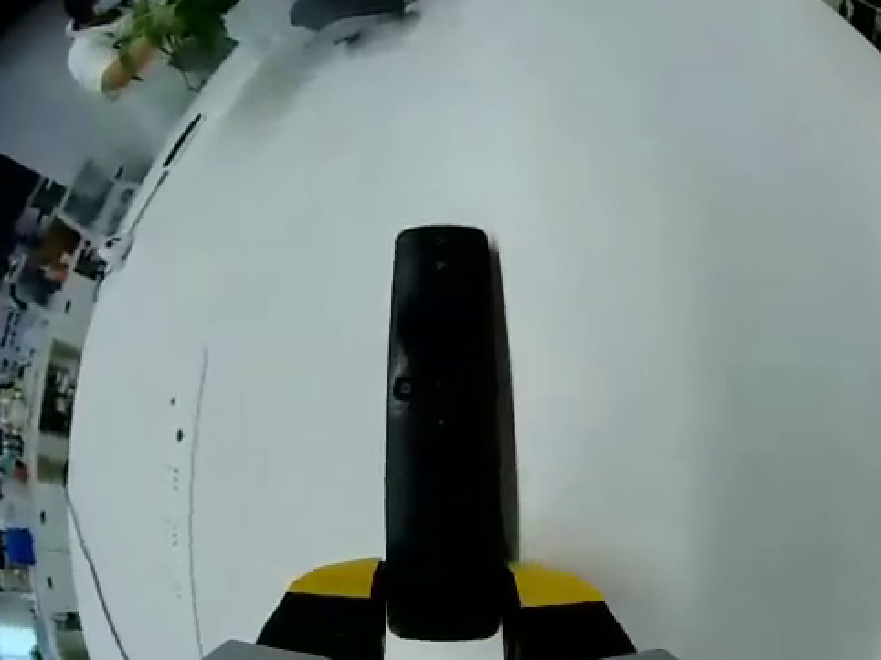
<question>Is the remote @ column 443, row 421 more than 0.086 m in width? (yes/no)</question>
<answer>no</answer>
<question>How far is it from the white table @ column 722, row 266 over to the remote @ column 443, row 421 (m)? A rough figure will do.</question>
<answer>0.12</answer>
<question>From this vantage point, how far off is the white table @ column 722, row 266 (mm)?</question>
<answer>116</answer>
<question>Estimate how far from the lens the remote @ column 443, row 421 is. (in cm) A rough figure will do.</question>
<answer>12</answer>
